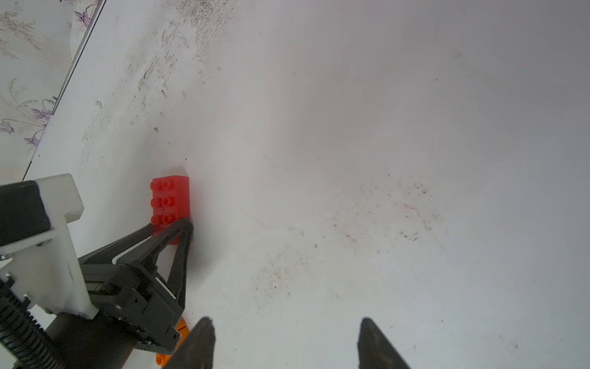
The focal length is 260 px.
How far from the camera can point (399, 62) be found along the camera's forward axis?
7.49 inches

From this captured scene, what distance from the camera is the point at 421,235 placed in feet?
0.590

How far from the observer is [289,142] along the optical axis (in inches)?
8.80

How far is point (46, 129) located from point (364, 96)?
522mm

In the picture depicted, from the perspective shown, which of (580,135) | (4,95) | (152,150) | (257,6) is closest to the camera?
(580,135)

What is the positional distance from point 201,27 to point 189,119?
0.306 feet

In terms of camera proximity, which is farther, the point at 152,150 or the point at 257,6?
the point at 152,150

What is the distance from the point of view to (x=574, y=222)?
5.92 inches

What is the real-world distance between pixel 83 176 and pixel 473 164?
0.458m

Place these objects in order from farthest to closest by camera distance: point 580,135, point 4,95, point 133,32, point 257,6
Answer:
point 4,95 → point 133,32 → point 257,6 → point 580,135

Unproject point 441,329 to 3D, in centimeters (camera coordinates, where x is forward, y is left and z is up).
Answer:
(17.3, -9.3, -8.6)

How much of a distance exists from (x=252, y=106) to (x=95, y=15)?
0.336 meters

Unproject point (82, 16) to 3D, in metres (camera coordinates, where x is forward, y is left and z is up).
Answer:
(0.416, 0.356, 0.262)

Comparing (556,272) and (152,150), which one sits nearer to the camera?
(556,272)

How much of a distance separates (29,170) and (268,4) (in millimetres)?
511

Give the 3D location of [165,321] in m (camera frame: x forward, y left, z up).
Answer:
(0.192, 0.098, -0.097)

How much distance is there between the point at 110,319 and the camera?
0.178m

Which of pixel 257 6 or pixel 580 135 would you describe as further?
pixel 257 6

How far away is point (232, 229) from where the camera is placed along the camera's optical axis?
0.800ft

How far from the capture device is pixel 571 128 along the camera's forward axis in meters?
0.152

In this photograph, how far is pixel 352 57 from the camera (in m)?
0.204

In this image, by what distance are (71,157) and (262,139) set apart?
34.4 cm

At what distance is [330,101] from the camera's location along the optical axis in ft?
0.689
